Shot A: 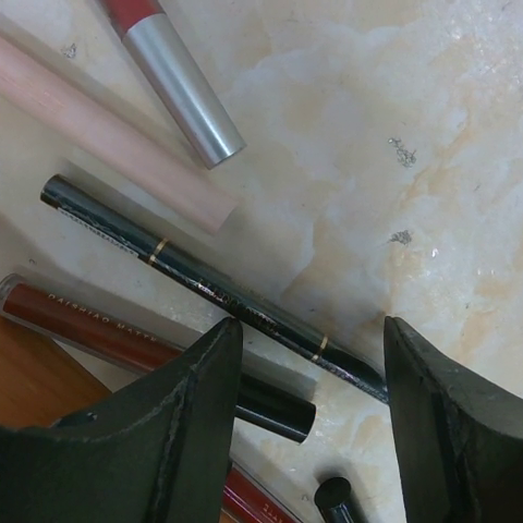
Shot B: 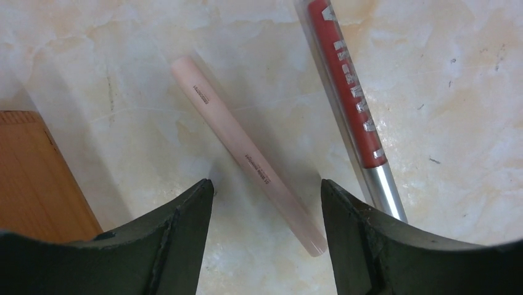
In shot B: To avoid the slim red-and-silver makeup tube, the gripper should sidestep left.
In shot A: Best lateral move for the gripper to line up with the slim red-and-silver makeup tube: left.
